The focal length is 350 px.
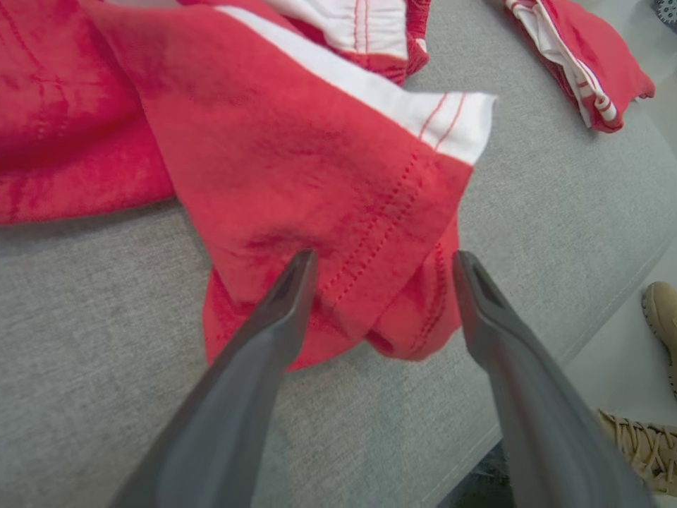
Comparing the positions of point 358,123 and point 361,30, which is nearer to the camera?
point 358,123

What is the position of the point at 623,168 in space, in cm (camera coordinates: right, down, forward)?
(25.8, -7.8, 28.1)

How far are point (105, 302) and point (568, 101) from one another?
1.163ft

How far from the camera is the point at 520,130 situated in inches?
9.19

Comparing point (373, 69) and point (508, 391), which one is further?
point (373, 69)

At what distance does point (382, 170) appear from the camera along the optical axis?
0.299ft

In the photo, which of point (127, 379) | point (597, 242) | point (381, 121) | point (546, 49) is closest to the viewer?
point (381, 121)

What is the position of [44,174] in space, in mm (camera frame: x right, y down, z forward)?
(-87, -24, 107)

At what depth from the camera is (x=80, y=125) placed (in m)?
0.107

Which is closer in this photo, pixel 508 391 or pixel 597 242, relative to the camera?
pixel 508 391

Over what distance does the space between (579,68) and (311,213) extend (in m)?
0.287

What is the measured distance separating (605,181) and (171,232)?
31.6cm

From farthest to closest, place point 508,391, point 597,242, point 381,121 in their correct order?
point 597,242 → point 381,121 → point 508,391

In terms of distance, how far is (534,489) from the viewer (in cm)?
5.5

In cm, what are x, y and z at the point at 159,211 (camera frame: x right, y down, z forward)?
(-6.5, -1.6, 13.2)

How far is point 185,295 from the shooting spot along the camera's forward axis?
127mm

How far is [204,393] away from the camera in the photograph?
6.7 cm

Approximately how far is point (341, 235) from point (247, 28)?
61 mm

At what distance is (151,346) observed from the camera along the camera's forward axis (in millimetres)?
120

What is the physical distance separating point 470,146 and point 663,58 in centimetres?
266.0

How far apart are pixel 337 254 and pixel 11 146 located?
0.096 meters

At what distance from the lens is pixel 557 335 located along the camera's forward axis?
7.94 inches

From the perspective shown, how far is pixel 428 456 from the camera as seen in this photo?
0.494ft
